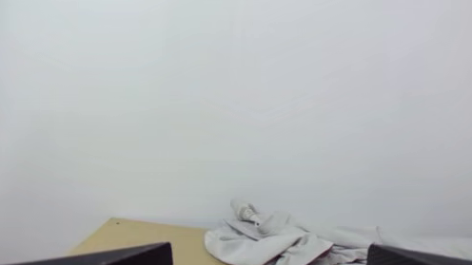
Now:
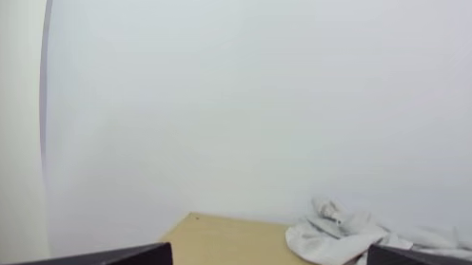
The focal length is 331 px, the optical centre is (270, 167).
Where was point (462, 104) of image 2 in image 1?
[382, 105]
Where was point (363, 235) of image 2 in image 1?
[282, 236]
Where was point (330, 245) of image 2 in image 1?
[249, 247]
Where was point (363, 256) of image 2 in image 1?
[282, 257]
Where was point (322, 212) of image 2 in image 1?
[240, 215]
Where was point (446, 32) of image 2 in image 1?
[368, 36]
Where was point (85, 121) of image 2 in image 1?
[10, 125]
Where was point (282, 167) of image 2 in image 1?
[199, 171]
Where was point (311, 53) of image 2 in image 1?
[230, 56]
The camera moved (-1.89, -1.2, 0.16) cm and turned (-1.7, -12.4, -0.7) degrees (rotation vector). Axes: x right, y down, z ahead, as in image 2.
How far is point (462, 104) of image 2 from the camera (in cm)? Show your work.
Same point in image 1: (382, 105)
Lens distortion: too large to triangulate
Depth ≈ 50.2 cm
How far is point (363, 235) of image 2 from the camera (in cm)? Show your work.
Same point in image 1: (282, 236)
Lens distortion: too large to triangulate
Depth ≈ 45.5 cm
